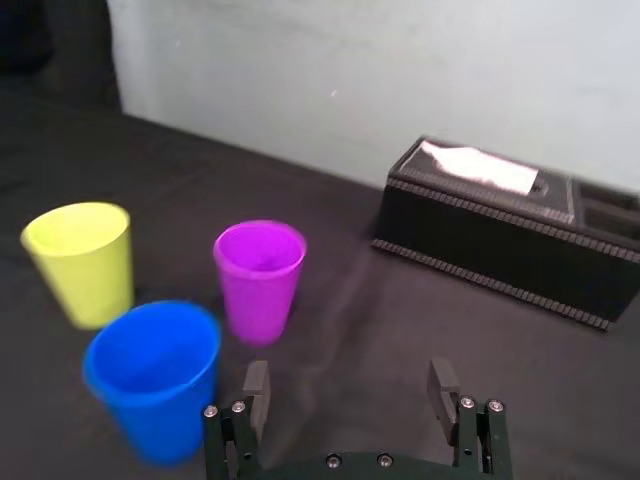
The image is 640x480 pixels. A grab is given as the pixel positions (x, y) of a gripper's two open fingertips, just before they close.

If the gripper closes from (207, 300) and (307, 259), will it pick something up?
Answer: Yes

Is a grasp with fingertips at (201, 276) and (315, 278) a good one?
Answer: Yes

